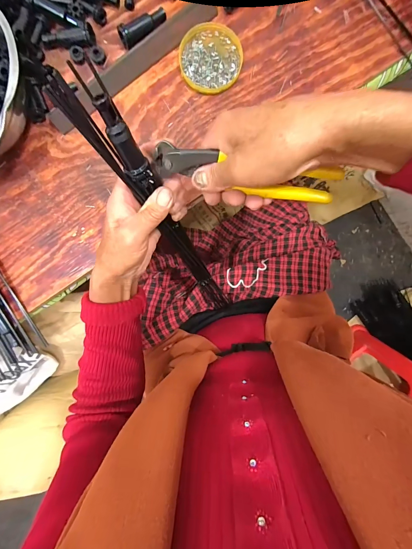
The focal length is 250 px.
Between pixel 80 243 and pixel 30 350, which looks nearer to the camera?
pixel 80 243

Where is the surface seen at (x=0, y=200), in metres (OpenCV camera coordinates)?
(-0.290, -0.104, 0.360)

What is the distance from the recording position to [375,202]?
1106mm

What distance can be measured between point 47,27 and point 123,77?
11.4cm

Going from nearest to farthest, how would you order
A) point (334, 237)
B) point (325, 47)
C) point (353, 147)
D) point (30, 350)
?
point (353, 147)
point (325, 47)
point (30, 350)
point (334, 237)

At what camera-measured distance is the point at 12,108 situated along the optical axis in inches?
11.82

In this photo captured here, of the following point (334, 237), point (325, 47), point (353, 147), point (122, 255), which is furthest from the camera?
point (334, 237)

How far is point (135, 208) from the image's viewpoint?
256 mm

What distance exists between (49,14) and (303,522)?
1.868 ft

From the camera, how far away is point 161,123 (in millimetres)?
353

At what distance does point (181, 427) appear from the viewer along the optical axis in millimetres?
179

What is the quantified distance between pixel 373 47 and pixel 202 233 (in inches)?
20.38

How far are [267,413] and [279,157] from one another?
0.19m

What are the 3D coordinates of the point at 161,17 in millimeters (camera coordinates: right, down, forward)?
(-59, -340, 338)

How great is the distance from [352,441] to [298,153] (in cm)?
17.5

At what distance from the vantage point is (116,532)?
133mm

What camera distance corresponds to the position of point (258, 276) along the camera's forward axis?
1.644 ft

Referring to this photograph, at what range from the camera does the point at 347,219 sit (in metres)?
1.12

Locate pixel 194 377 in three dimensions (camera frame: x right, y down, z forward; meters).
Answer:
(-0.010, 0.092, 0.226)

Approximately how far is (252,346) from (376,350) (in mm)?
833

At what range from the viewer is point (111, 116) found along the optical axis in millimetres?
194

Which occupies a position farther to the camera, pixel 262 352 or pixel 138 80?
pixel 138 80
